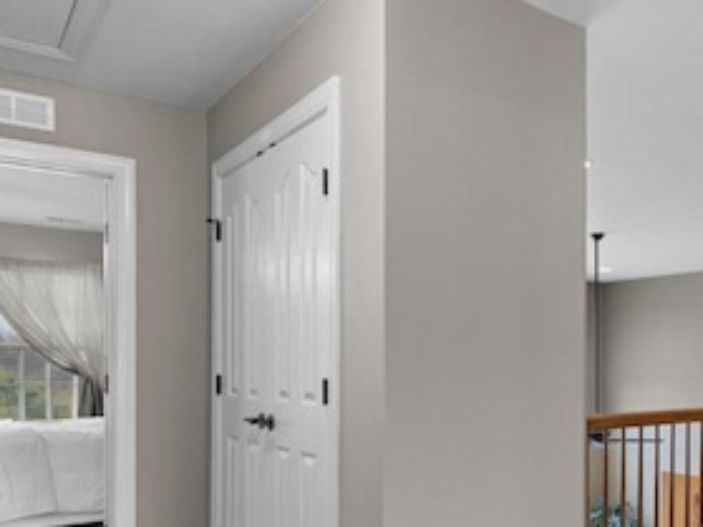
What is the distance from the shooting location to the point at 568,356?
253 cm

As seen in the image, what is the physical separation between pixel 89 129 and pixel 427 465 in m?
2.33

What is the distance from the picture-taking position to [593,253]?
26.5 feet

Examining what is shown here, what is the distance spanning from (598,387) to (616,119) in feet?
25.2

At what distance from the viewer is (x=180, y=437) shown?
147 inches

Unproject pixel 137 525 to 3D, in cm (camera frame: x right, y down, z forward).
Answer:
(-93, 119, 359)

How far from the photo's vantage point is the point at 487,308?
2391 millimetres

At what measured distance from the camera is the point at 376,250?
229 cm

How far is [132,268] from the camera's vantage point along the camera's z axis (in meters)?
3.72

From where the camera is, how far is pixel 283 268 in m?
3.00

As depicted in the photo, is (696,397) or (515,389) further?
(696,397)

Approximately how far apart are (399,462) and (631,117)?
8.01 ft

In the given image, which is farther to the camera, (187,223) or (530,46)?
(187,223)

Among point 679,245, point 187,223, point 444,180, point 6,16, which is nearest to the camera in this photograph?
point 444,180

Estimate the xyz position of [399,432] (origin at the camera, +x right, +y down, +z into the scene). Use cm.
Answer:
(14, 50, 219)

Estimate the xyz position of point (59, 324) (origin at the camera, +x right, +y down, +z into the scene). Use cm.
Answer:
(-257, 60, 767)

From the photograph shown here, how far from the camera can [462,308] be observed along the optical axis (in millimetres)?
2343

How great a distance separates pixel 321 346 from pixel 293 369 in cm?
26

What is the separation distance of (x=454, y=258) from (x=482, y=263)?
110 millimetres

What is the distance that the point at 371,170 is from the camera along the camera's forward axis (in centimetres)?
236

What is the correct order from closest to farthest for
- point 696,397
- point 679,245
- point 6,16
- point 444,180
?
point 444,180 < point 6,16 < point 679,245 < point 696,397

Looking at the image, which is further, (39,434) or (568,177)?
(39,434)

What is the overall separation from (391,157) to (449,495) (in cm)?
103
